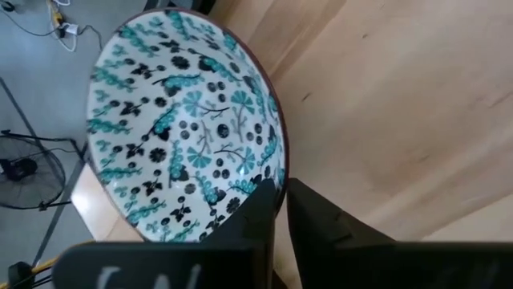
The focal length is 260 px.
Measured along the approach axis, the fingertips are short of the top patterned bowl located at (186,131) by 64 mm.
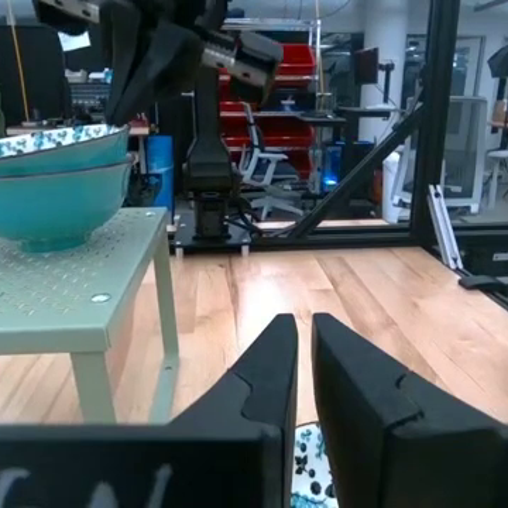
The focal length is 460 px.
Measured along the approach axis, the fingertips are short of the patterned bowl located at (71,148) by 163 mm.
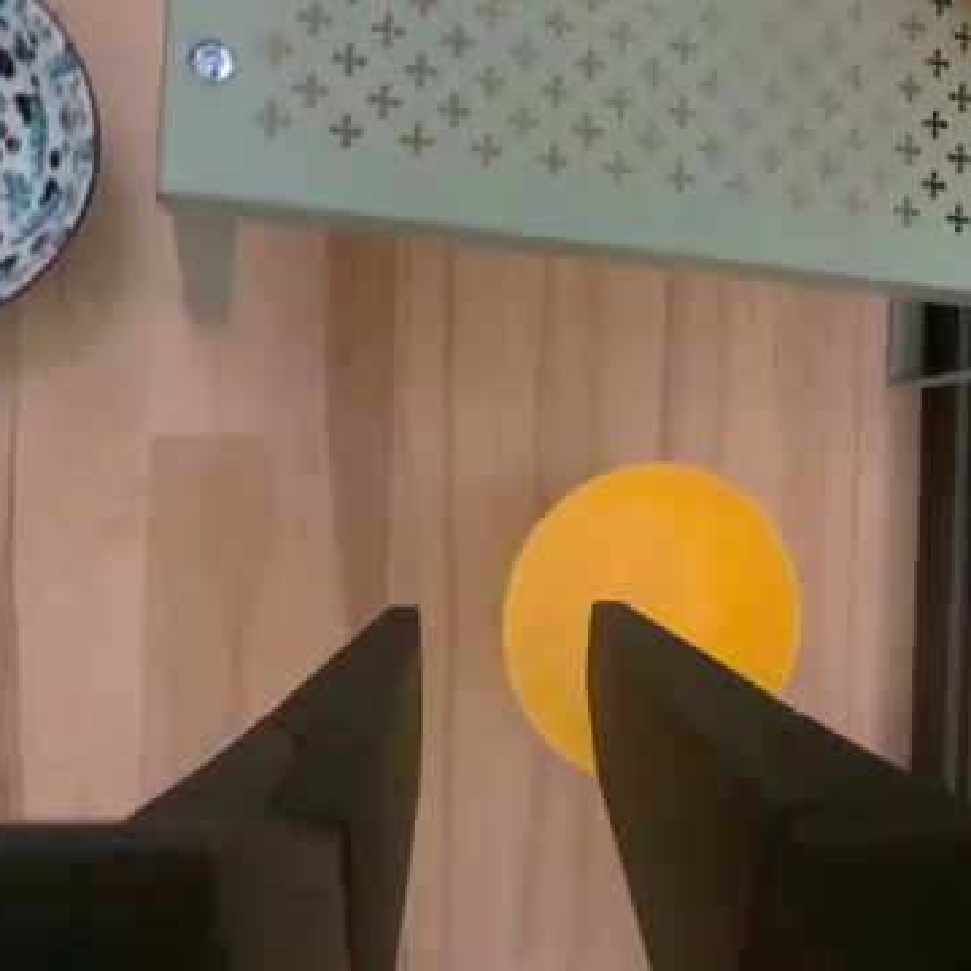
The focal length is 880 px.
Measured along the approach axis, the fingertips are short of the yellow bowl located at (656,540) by 243 mm.
